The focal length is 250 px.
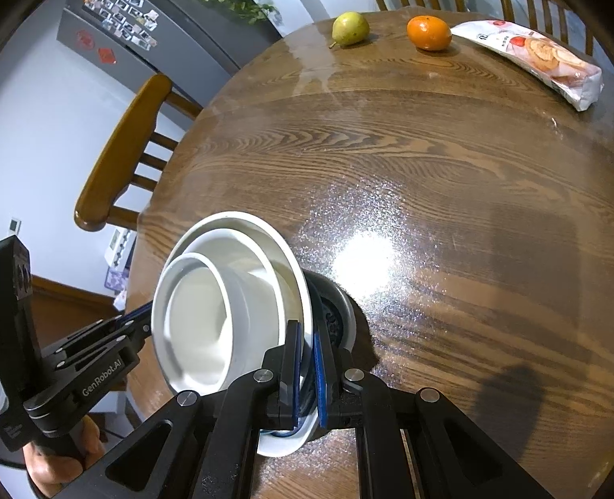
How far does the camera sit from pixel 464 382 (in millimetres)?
119

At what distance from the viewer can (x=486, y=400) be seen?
10.7cm

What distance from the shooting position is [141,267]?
0.337 m

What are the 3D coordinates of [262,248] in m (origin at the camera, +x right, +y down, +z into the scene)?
(-0.026, -0.001, 0.140)

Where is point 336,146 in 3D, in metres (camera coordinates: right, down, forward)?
(0.030, -0.102, 0.227)

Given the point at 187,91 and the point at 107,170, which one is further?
the point at 187,91

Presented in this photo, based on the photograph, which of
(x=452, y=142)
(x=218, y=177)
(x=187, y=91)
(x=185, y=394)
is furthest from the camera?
(x=187, y=91)

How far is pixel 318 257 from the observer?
19.8 cm

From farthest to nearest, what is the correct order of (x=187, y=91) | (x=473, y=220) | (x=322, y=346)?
(x=187, y=91), (x=473, y=220), (x=322, y=346)

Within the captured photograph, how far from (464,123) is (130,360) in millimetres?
307

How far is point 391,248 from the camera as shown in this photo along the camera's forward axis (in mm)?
173

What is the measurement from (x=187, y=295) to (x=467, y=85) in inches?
13.10

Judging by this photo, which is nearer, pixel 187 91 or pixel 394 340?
pixel 394 340

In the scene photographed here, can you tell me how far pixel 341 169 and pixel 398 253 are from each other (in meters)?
0.095

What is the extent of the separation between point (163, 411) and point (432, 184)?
21.1cm

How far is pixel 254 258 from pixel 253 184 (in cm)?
14.6

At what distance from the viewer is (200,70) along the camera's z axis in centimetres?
88.4

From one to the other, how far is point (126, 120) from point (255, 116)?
1.215ft

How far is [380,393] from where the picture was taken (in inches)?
2.59

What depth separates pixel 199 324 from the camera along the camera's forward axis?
0.499 feet

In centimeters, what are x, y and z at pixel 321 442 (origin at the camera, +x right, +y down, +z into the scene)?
(1.2, 14.5, 14.5)

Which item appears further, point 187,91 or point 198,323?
point 187,91

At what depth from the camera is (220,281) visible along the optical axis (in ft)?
0.362
